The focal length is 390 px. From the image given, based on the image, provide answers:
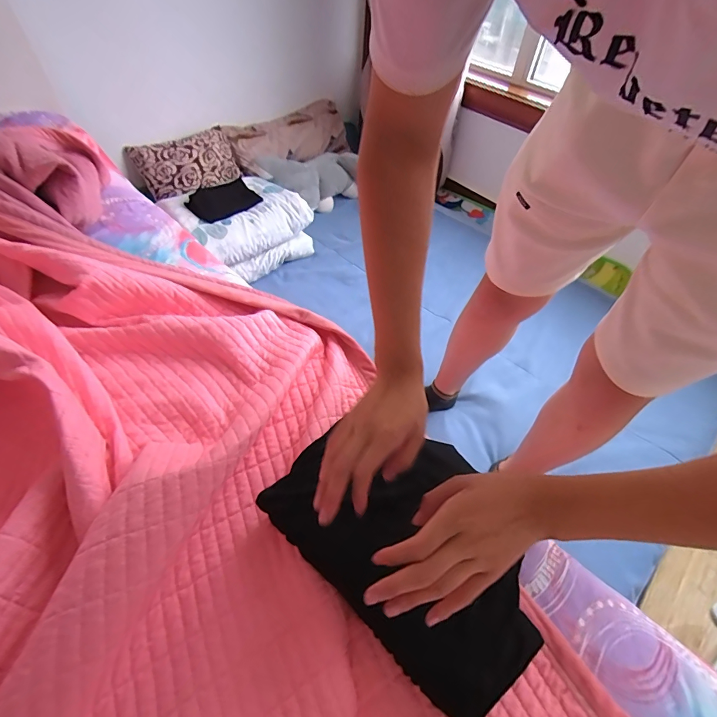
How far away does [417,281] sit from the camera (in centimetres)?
44.1

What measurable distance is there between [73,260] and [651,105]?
803 millimetres

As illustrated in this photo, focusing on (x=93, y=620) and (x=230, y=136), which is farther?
(x=230, y=136)

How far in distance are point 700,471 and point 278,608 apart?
0.42 metres

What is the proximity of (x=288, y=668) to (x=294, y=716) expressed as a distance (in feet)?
0.12

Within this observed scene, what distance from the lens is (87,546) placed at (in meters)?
0.40

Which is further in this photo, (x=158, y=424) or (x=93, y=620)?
(x=158, y=424)

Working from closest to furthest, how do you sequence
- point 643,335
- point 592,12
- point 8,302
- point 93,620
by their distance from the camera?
point 592,12, point 93,620, point 643,335, point 8,302

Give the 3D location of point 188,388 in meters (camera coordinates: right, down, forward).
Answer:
(-0.263, 0.047, 0.596)

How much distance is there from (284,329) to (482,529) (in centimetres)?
47.6

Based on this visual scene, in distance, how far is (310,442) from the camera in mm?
529

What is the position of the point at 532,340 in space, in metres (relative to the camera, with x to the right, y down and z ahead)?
(0.612, -0.063, 1.360)

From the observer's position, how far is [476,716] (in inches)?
14.28

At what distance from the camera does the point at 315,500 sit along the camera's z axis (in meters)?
0.40

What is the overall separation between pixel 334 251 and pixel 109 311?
105.7cm

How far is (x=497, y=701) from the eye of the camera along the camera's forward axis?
1.253ft

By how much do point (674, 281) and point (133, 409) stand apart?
738 millimetres

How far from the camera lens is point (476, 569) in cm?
35.2

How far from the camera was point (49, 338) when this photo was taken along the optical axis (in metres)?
0.60

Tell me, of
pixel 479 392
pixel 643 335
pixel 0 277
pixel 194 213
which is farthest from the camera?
pixel 194 213

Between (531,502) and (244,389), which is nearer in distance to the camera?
(531,502)

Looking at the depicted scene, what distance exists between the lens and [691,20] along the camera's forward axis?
0.18 m

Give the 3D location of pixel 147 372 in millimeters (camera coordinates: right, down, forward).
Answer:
(-342, 22, 627)
